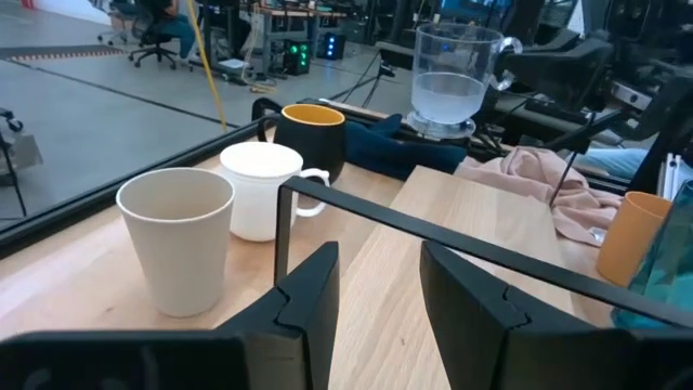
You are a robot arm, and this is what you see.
(1) How far into the scene is the beige cup at pixel (174, 200), counting from the camera? Reply in plain English.
Solution: From where the picture was taken, the beige cup at pixel (174, 200) is about 29.8cm away.
(2) The dark mug at pixel (309, 124): how far in front of the fingers, along the direction the hand points? Reply in plain English.
Solution: Along the tool axis, the dark mug at pixel (309, 124) sits beyond the tool tip by 36.6cm.
(3) Is the handle at pixel (509, 41) left or right of the gripper, and by how much? Reply in plain English.
Solution: Lining my fingers up with the handle at pixel (509, 41) takes a sideways move of 13.4cm right.
(4) Distance of the white mug at pixel (261, 163) from the gripper fingertips? Reply in plain English.
Solution: Measured from the fingertips, the white mug at pixel (261, 163) is 29.2cm away.
(5) Relative to the gripper, how far over to the left or right is the dark mug at pixel (309, 124)? Reply in plain English.
Solution: The left/right displacement of the dark mug at pixel (309, 124) relative to the tool tip is 6.4cm left.
(6) In the gripper frame, what's the up/down move from the current aim to the handle at pixel (509, 41)? Reply in plain English.
Solution: The vertical component of the handle at pixel (509, 41)'s offset from the gripper axis, in the wrist image, is 8.1cm up.
